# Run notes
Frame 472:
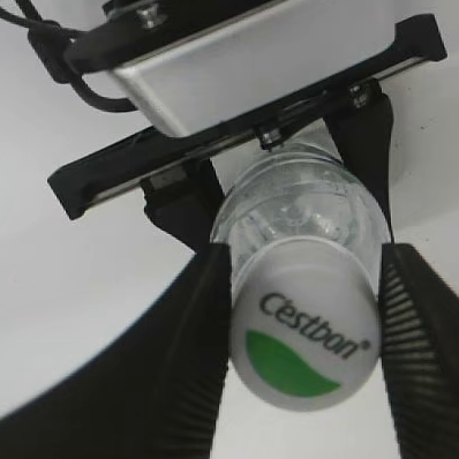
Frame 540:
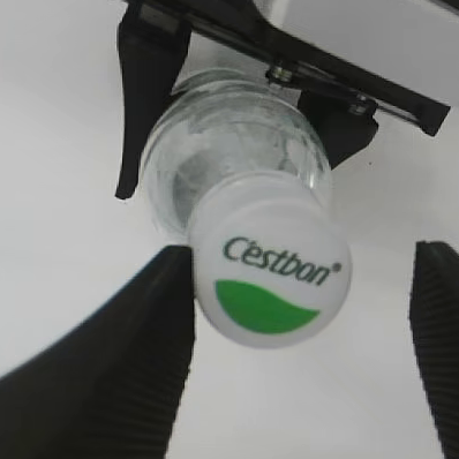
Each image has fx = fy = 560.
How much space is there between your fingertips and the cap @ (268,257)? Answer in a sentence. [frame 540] Measured at the fingertips, my distance to the cap @ (268,257) is 1.0 in.
